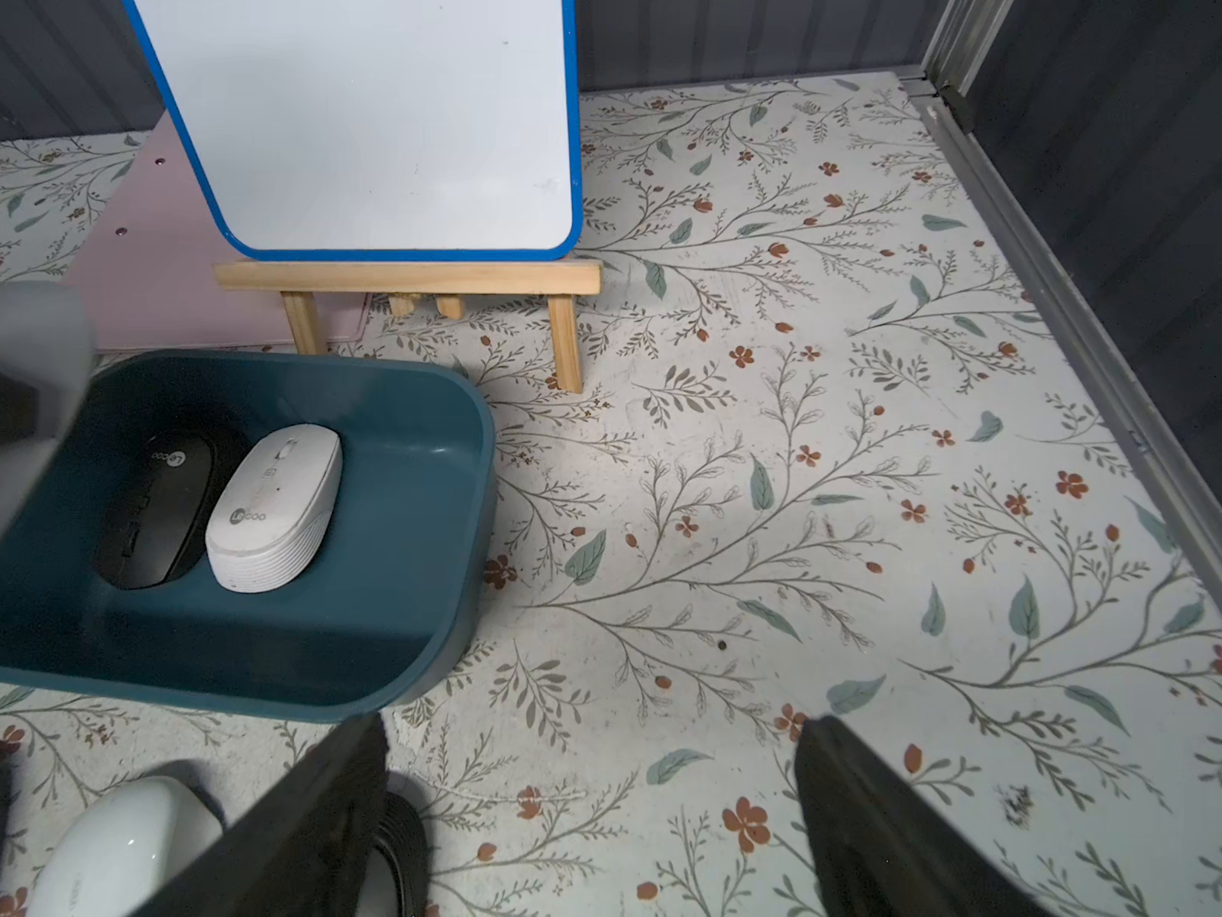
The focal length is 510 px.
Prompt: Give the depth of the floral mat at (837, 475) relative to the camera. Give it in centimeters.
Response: 30.9 cm

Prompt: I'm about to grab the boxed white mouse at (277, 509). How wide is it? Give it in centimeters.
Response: 6.0 cm

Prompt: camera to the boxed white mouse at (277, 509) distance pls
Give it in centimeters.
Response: 28.0 cm

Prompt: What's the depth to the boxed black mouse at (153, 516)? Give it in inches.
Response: 11.2 in

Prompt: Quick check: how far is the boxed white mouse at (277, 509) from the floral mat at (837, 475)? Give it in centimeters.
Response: 32.0 cm

